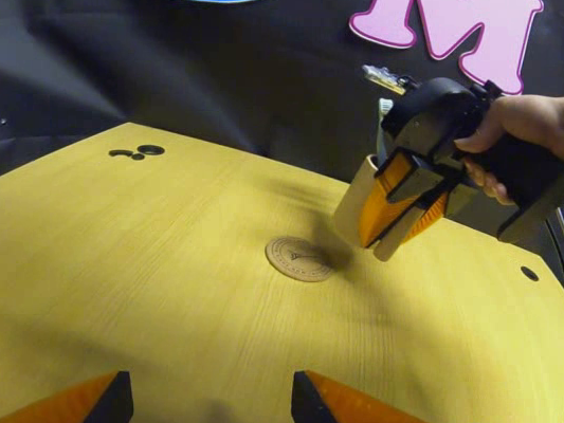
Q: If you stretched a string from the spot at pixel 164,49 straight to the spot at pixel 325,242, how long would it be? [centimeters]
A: Roughly 51 cm
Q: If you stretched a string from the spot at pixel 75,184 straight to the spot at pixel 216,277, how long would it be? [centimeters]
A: Roughly 27 cm
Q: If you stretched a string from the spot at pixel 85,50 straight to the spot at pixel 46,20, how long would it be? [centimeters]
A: Roughly 13 cm
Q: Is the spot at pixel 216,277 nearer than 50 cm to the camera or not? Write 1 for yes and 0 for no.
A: 1
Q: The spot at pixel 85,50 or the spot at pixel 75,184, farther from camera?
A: The spot at pixel 85,50
